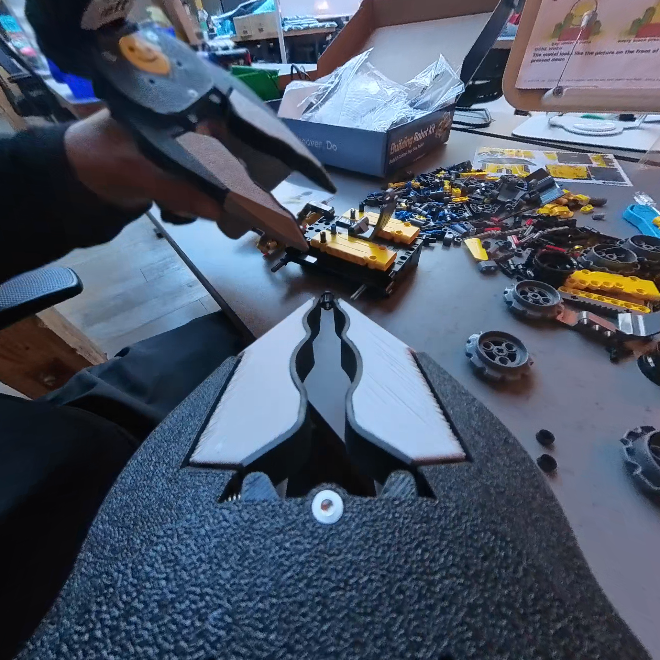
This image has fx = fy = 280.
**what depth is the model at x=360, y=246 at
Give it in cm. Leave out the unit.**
23.1

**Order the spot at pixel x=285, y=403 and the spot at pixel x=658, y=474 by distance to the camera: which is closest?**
spot at pixel x=285, y=403

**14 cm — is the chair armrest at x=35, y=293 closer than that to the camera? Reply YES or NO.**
NO

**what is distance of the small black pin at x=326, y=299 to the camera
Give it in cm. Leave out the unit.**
14.9

